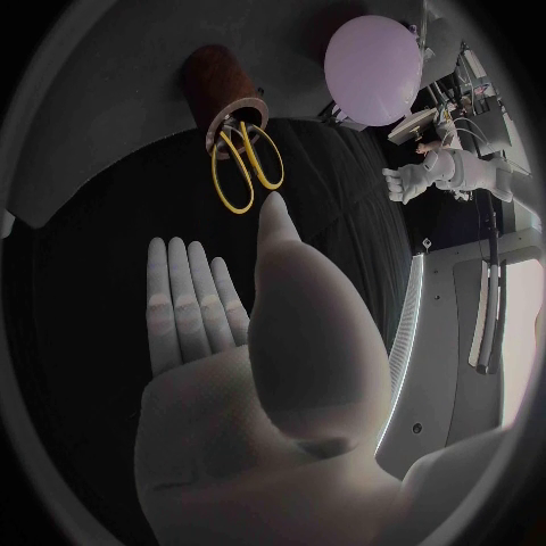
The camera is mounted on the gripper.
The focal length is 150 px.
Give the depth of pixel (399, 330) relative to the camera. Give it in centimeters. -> About 140.8 centimeters.
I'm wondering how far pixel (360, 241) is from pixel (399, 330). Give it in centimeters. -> About 120.8 centimeters.
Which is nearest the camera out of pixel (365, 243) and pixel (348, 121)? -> Pixel (348, 121).
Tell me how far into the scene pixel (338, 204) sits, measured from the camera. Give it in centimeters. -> About 95.6 centimeters.
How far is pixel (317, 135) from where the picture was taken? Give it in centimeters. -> About 94.5 centimeters.
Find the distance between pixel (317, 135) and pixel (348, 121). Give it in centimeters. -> About 57.9 centimeters.
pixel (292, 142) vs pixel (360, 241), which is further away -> Pixel (360, 241).
